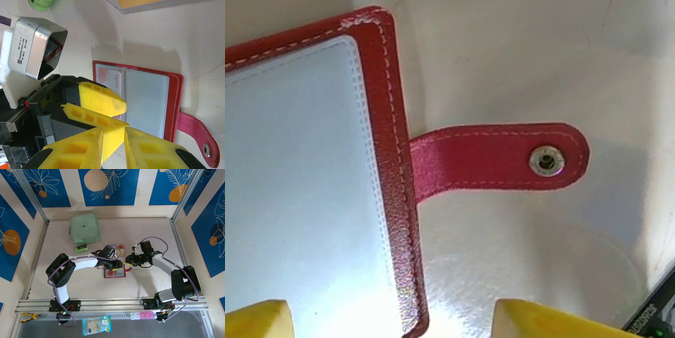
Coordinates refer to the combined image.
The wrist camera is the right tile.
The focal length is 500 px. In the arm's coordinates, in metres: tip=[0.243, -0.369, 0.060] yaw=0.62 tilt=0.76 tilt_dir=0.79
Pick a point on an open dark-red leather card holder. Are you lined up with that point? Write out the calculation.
Open dark-red leather card holder: pixel (231, 152)
Where the gripper would land if lowered straight down: (311, 267)
Offset right in the picture ~ -0.015 m
Offset up in the picture ~ 0.032 m
Picture right, in the arm's axes = (cos(yaw), sin(yaw)) = (cos(0.62), sin(0.62)) = (0.814, 0.581)
Picture up, in the arm's axes = (-sin(yaw), cos(yaw)) = (-0.581, 0.814)
Move = offset right * picture right + offset up * picture up = -0.015 * (0.814, 0.581) + 0.032 * (-0.581, 0.814) = (-0.031, 0.017) m
New position = tip + move = (0.243, -0.369) + (-0.031, 0.017) = (0.212, -0.352) m
Length of the move = sqrt((-0.031)**2 + 0.017**2) = 0.035 m
Lined up (within 0.02 m)? 0.035 >= 0.02, so no
